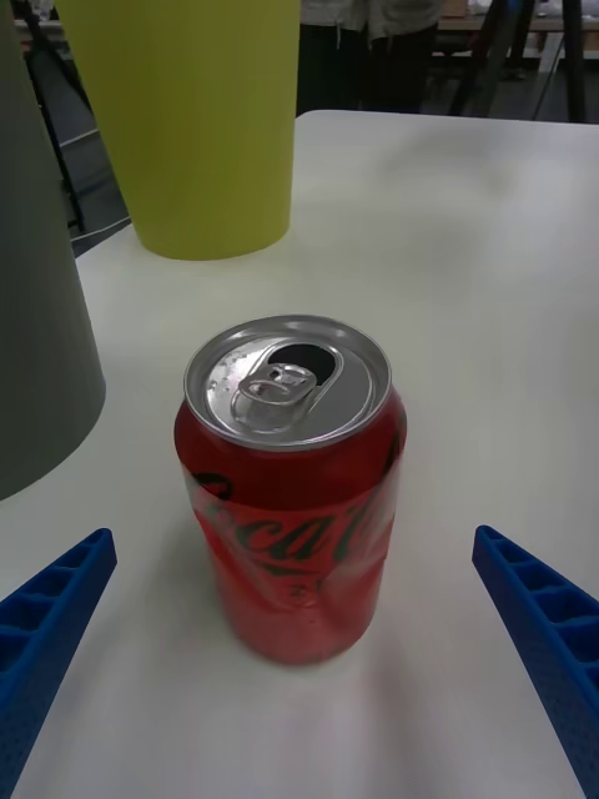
What gripper opening do I need for the can?
A: 0.059 meters B: 0.033 meters
A: 0.059 meters
